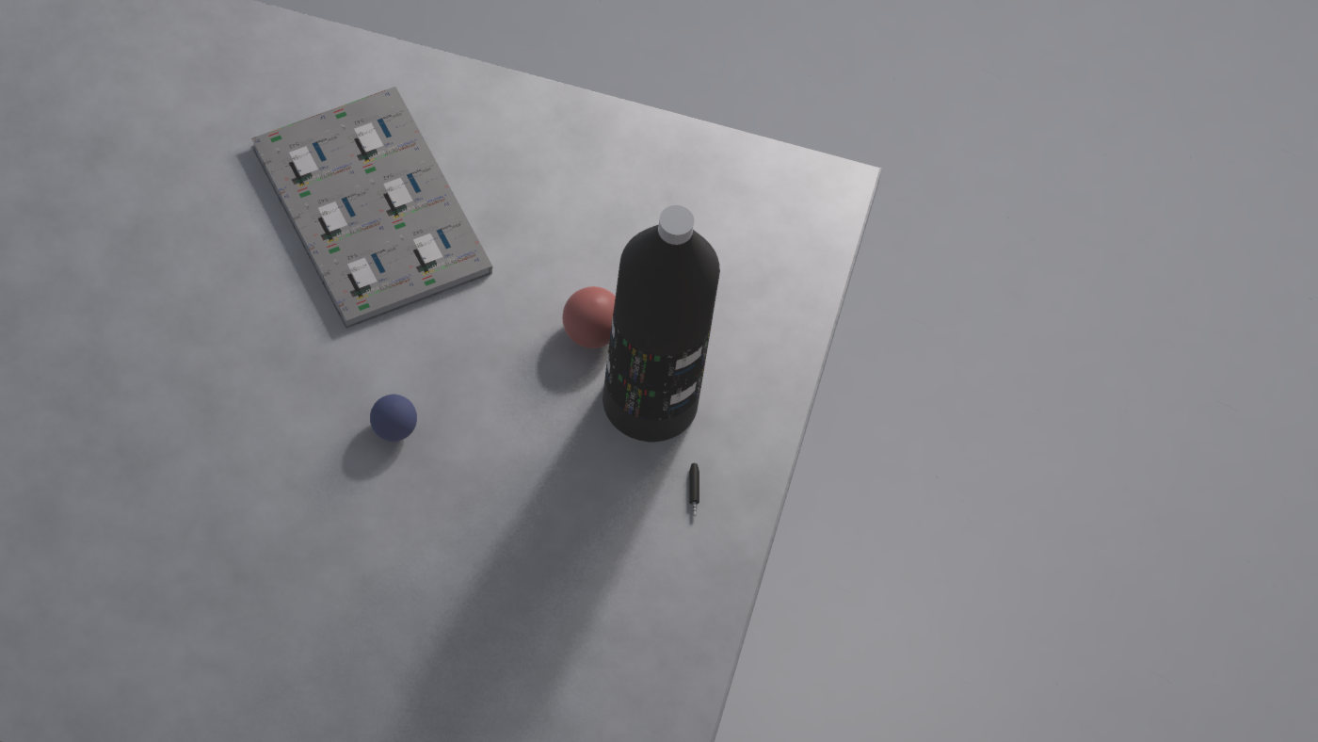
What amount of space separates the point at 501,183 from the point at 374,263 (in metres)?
0.156

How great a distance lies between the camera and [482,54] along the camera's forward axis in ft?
17.602

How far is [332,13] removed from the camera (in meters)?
5.378

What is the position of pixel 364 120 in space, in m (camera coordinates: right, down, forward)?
(-0.276, -0.235, 4.429)

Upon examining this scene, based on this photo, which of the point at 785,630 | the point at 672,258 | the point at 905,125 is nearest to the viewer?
the point at 672,258

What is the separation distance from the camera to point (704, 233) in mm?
4413

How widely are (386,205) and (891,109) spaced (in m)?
1.121

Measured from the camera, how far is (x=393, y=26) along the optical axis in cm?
537.5

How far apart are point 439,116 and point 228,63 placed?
0.679 feet

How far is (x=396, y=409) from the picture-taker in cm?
424.4

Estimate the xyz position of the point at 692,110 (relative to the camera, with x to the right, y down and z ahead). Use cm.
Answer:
(3.8, -29.5, 534.8)

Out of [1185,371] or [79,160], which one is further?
[1185,371]

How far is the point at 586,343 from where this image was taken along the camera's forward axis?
4310 mm

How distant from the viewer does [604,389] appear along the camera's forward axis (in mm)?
4288

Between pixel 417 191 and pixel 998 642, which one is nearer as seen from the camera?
pixel 417 191

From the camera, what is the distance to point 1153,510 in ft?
16.832

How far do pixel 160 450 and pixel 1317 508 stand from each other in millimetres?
1473
